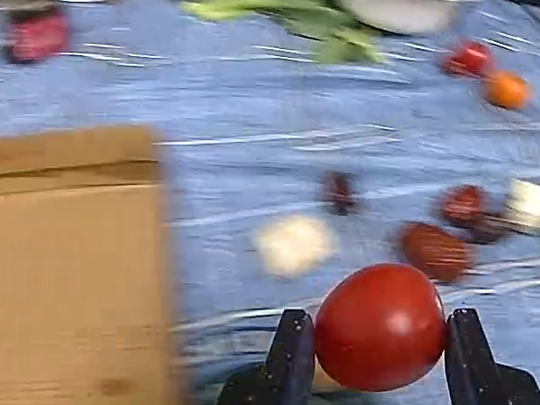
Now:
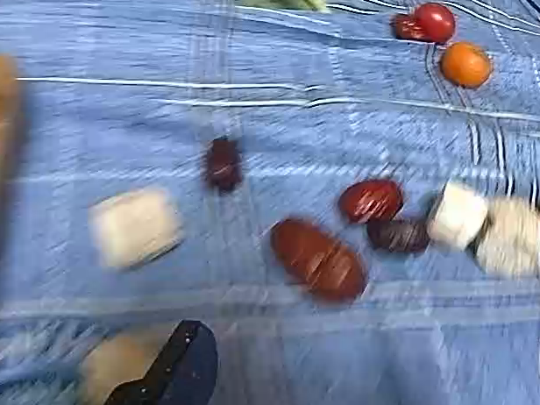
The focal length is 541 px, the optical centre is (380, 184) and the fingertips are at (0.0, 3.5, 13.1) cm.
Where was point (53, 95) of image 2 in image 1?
[179, 156]
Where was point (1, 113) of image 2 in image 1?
[147, 174]
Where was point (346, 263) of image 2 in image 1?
[454, 253]
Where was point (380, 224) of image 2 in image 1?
[473, 221]
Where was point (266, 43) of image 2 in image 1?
[343, 94]
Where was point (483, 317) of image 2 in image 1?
out of view
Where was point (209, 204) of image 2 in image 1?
[337, 224]
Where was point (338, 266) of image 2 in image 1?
[448, 256]
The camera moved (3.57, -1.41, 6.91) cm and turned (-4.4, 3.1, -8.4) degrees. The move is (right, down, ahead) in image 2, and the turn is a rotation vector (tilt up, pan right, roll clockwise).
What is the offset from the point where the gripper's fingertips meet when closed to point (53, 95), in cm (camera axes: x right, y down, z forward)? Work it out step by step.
Same point in image 1: (179, 156)
Lens distortion: too large to triangulate
Depth ≈ 24.9 cm
Right of the camera ≈ -17.5 cm
Down from the camera ≈ -4.8 cm
Offset = (right, down, depth) - fingertips = (-17.5, -4.8, 24.9) - (0.0, 3.5, 13.1) = (-17.5, -8.3, 11.8) cm
Would closing now pinch that exact spot? no
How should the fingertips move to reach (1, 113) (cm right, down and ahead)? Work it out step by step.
Same point in image 1: (147, 174)
Lens distortion: too large to triangulate
Depth ≈ 22.1 cm
Right of the camera ≈ -19.0 cm
Down from the camera ≈ -3.6 cm
Offset = (right, down, depth) - fingertips = (-19.0, -3.6, 22.1) - (0.0, 3.5, 13.1) = (-19.0, -7.1, 9.0) cm
Would closing now pinch that exact spot? no
